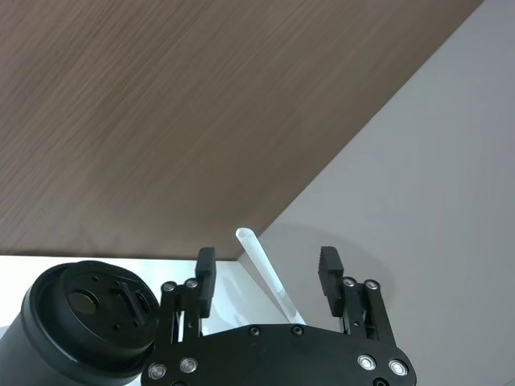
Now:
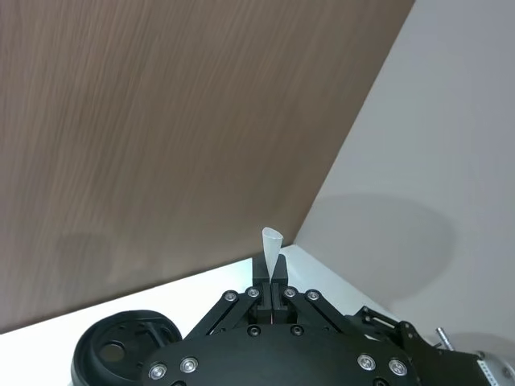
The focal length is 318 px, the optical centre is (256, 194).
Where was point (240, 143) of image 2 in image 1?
[243, 135]
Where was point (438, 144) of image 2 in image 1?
[398, 203]
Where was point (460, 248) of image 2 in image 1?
[393, 303]
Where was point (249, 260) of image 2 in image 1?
[196, 261]
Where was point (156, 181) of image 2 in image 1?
[157, 137]
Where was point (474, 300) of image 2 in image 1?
hidden
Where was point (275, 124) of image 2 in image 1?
[277, 131]
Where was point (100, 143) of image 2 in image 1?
[128, 67]
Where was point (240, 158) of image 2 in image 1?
[236, 150]
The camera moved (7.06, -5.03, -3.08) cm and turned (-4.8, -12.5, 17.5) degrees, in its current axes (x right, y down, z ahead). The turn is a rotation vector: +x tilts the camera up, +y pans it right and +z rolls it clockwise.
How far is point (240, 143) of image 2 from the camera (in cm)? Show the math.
Same point in image 1: (243, 135)
Lens distortion: small
With the camera's turn undone = (243, 135) rotated by (4.8, 12.5, -17.5) degrees = (290, 103)
Disparity in x = 290 - 240 = 50 px
Pixels from centre = 290 - 256 = 34 px
Depth = (focal length * move right - pixels from centre * move ahead) / disparity = (318 * 7.06 - 34 * (-3.08)) / 50 = (2245.08 - (-104.72)) / 50 = 2349.8 / 50 = 47.0 cm
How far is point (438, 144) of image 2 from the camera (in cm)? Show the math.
Same point in image 1: (398, 203)
Lens distortion: small
With the camera's turn undone = (398, 203) rotated by (4.8, 12.5, -17.5) degrees = (483, 115)
Disparity in x = 483 - 438 = 45 px
Pixels from centre = 483 - 256 = 227 px
Depth = (focal length * move right - pixels from centre * move ahead) / disparity = (318 * 7.06 - 227 * (-3.08)) / 45 = (2245.08 - (-699.16)) / 45 = 2944.24 / 45 = 65.4 cm
